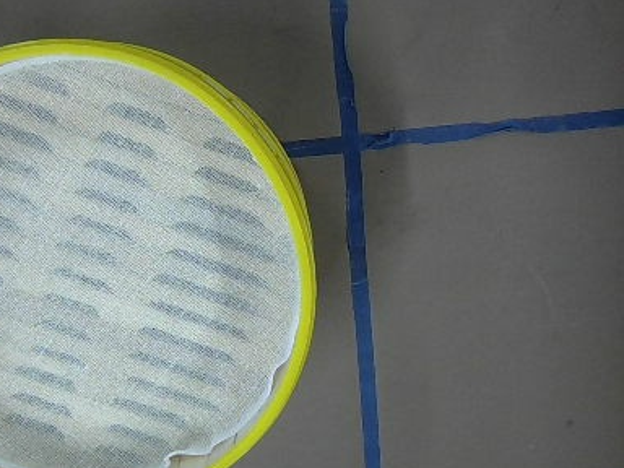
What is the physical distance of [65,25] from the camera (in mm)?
426

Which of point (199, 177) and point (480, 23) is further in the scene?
point (480, 23)

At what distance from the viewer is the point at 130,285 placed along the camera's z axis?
378mm

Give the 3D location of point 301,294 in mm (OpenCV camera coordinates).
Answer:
(-5, 27, 341)

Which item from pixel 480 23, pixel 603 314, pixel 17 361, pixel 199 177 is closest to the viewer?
pixel 199 177

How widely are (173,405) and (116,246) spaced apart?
0.294 ft

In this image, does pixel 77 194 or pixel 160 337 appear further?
pixel 160 337

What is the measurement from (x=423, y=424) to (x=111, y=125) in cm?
27.0

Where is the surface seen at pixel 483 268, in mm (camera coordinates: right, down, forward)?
(103, 21, 463)

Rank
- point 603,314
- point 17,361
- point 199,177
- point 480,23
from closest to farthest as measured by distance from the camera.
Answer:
1. point 199,177
2. point 17,361
3. point 480,23
4. point 603,314

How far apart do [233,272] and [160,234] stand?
0.132 ft

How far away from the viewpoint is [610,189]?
45.7 centimetres

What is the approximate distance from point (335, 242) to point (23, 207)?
18.2 centimetres

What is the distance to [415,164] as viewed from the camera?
0.449 metres

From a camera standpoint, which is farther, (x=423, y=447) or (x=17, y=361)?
(x=423, y=447)

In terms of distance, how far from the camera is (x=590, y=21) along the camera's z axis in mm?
439

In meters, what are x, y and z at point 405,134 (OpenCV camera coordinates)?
(0.054, -0.058, 0.446)

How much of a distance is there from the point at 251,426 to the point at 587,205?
0.240 m

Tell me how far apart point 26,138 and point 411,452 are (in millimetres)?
300

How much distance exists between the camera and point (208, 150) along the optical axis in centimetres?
35.2

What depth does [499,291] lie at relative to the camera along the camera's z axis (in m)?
0.466

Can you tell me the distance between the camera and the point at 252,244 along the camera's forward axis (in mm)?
365

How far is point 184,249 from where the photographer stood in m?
0.370
